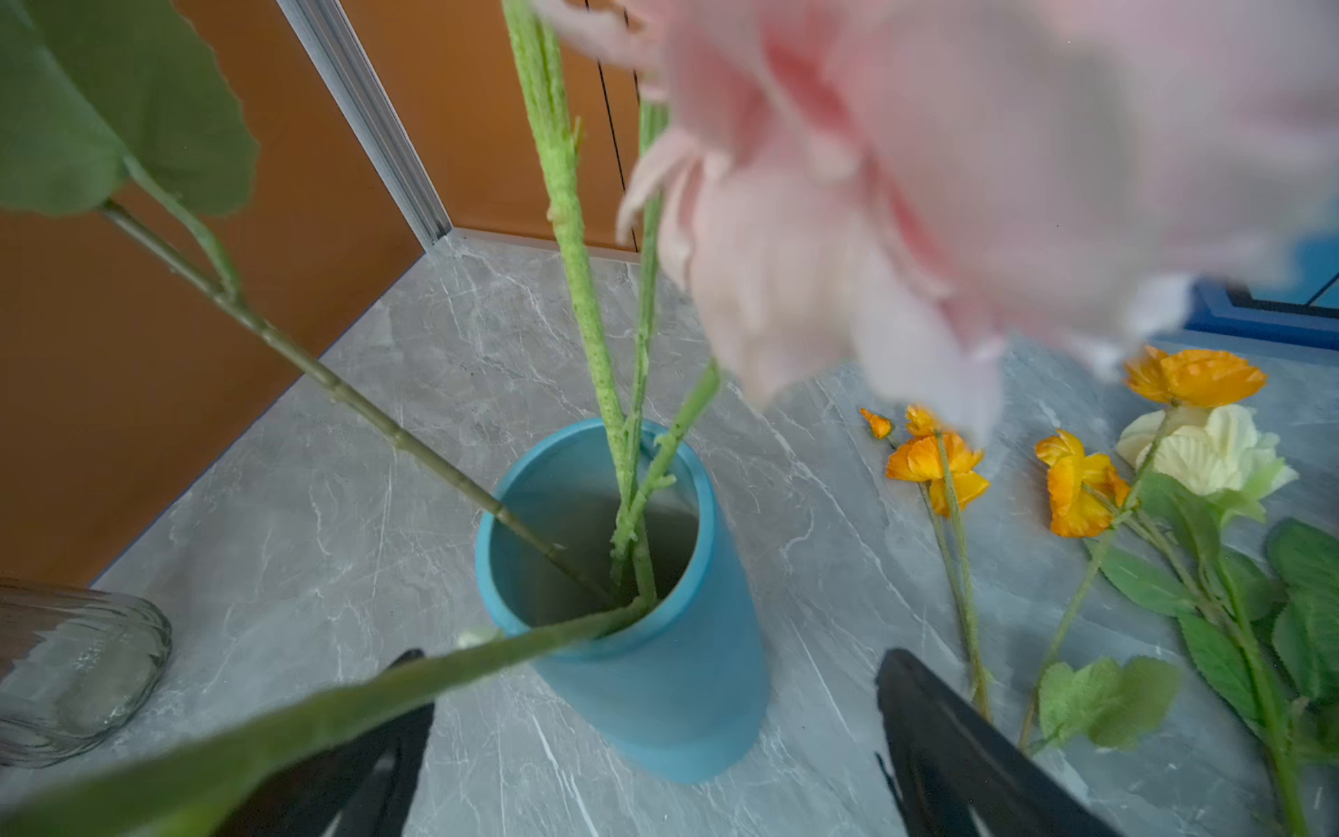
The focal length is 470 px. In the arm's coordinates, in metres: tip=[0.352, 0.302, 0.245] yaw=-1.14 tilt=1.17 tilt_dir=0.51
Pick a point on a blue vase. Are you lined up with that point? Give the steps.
Blue vase: pixel (667, 684)
Spot straight below the gripper: (697, 736)
Offset right in the image: about -0.003 m
Offset up in the image: about 0.007 m
Image right, in the arm's axes = (cos(yaw), sin(yaw)) = (cos(-1.14), sin(-1.14)) = (0.418, -0.909)
Image up, in the arm's axes = (-sin(yaw), cos(yaw)) = (0.909, 0.418)
Move = offset right * image right + offset up * image up = -0.003 * (0.418, -0.909) + 0.007 * (0.909, 0.418) = (0.005, 0.006) m
Target = tip + move = (0.352, 0.302) + (0.005, 0.006) = (0.357, 0.308) m
Distance to move = sqrt(0.005^2 + 0.006^2) = 0.008 m
Lined up (within 0.02 m)? 0.008 < 0.02, so yes
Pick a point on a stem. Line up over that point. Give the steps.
Stem: pixel (950, 489)
Spot straight below the gripper: (697, 736)
Offset right in the image: about 0.169 m
Offset up in the image: about 0.138 m
Image right, in the arm's axes = (cos(yaw), sin(yaw)) = (cos(-1.14), sin(-1.14)) = (0.418, -0.909)
Image up, in the arm's axes = (-sin(yaw), cos(yaw)) = (0.909, 0.418)
Move = offset right * image right + offset up * image up = 0.169 * (0.418, -0.909) + 0.138 * (0.909, 0.418) = (0.196, -0.096) m
Target = tip + move = (0.352, 0.302) + (0.196, -0.096) = (0.548, 0.206) m
Distance to move = sqrt(0.196^2 + (-0.096)^2) = 0.218 m
Lined up before the move (within 0.02 m)? 0.218 >= 0.02, so no
